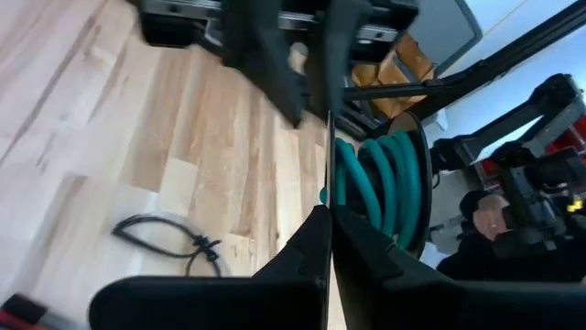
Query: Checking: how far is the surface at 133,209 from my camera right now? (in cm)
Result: 30.7 cm.
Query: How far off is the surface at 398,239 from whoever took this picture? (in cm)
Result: 11.3 cm.
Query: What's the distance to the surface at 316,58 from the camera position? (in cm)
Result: 19.1 cm.
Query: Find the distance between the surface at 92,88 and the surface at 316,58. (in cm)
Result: 28.4 cm.
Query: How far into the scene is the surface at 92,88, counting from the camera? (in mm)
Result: 333 mm.
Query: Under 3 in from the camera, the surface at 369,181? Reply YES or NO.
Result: NO.
